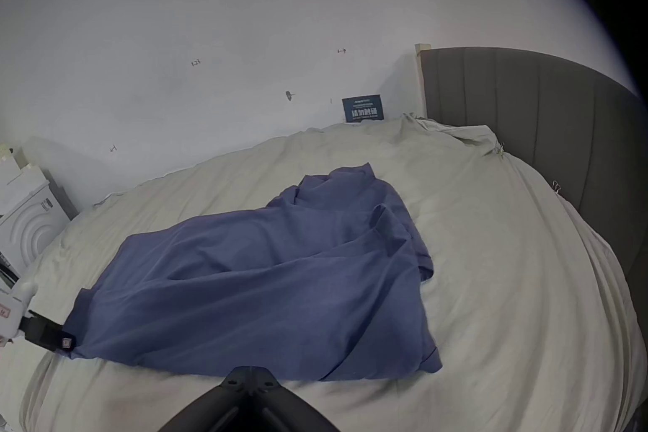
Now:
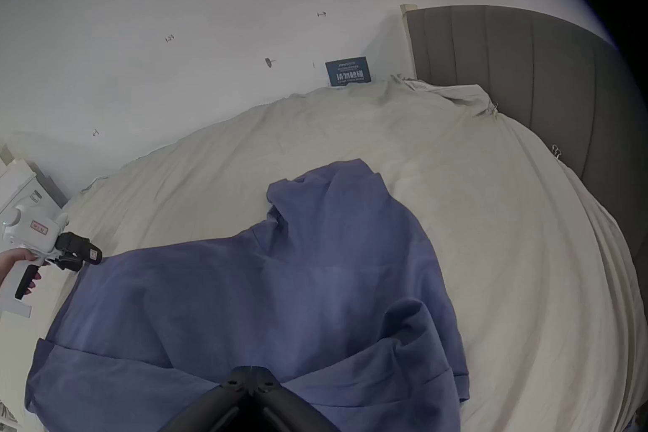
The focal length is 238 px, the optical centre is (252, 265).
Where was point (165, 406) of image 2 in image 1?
hidden
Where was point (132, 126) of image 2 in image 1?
[150, 146]
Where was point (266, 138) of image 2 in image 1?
[289, 170]
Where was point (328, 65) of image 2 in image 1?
[344, 101]
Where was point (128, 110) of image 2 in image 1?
[148, 130]
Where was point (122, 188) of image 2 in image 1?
[139, 206]
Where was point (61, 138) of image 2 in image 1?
[79, 149]
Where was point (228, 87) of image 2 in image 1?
[248, 117]
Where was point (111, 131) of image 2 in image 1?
[129, 149]
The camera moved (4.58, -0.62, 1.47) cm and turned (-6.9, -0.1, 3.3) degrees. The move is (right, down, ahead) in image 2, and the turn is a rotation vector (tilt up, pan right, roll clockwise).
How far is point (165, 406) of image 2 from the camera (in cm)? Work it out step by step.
In image 1: hidden, so can't triangulate
Depth ≈ 19.4 cm
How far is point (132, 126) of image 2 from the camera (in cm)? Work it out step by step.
In image 1: (150, 146)
Lens distortion: too large to triangulate
Depth ≈ 97.6 cm
